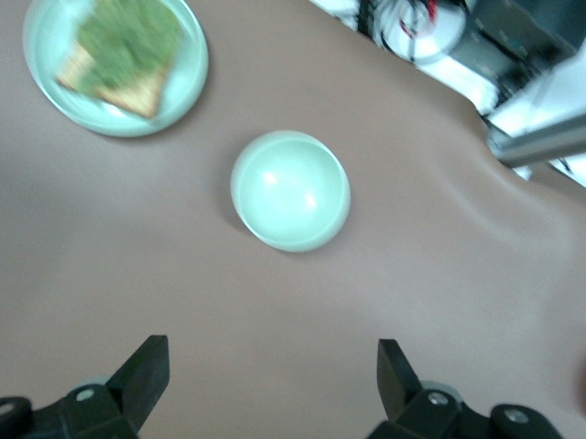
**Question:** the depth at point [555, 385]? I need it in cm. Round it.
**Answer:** 46

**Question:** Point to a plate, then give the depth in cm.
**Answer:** [197, 64], 35 centimetres

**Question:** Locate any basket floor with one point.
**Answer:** no basket floor in this image

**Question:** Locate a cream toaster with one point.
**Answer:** no cream toaster in view

